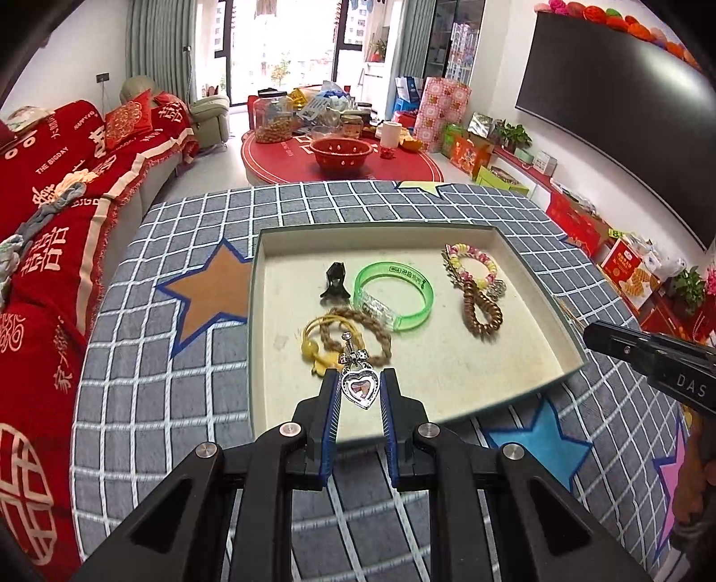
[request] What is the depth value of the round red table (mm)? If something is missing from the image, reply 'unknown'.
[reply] about 764 mm
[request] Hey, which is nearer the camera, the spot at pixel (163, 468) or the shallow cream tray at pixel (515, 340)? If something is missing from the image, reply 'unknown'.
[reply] the spot at pixel (163, 468)
